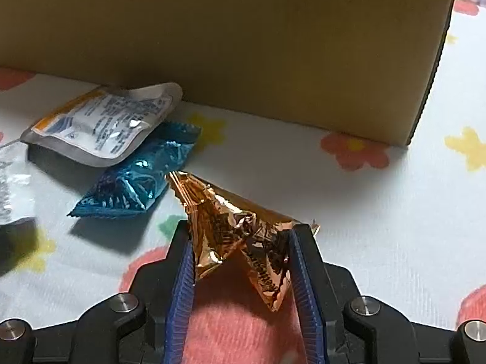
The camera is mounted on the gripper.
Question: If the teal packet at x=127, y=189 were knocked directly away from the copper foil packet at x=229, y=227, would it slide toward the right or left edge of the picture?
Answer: left

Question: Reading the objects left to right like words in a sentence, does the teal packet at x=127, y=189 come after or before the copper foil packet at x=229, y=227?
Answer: before

